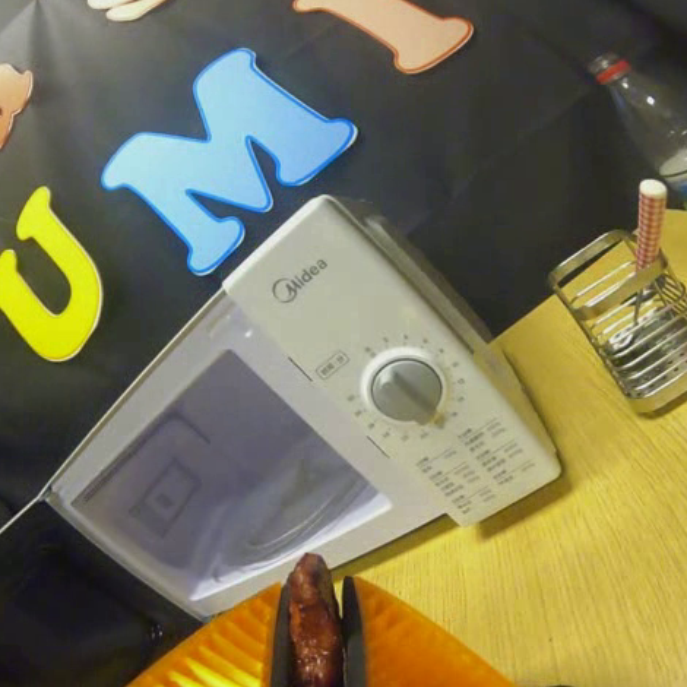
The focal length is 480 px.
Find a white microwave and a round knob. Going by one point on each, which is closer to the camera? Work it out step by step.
White microwave: at (326, 423), depth ≈ 27.3 cm
Round knob: at (404, 386), depth ≈ 24.8 cm
Comparison: 24.8 < 27.3
Closer: round knob
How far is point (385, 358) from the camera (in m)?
0.245
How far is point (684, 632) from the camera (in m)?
0.125
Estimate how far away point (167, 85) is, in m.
0.589
